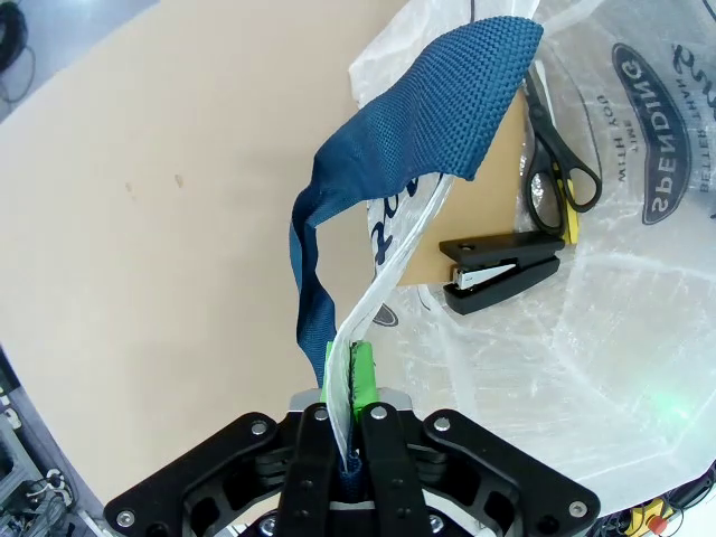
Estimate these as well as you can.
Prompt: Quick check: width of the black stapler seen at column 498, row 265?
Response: 0.053 m

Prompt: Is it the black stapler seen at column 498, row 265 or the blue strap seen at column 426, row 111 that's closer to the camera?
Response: Closer: the blue strap

